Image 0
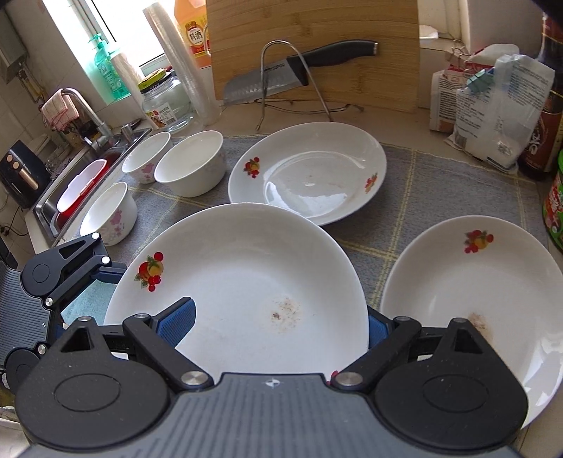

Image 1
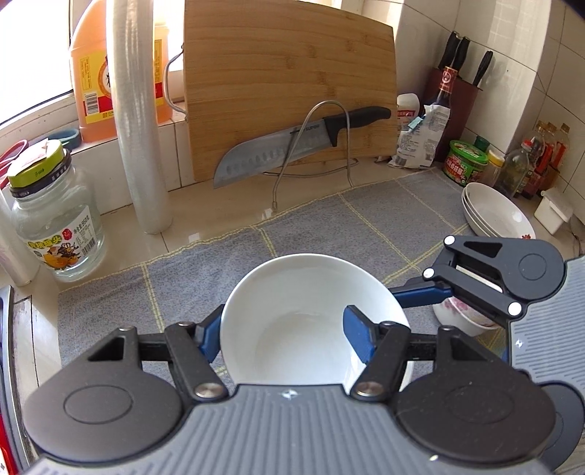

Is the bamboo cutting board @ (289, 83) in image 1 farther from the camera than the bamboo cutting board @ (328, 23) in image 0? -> yes
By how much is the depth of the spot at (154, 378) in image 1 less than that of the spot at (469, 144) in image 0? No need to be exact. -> 18 centimetres
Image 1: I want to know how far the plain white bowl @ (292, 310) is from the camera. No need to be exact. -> 17 centimetres
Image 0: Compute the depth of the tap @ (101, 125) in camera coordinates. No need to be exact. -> 66 centimetres
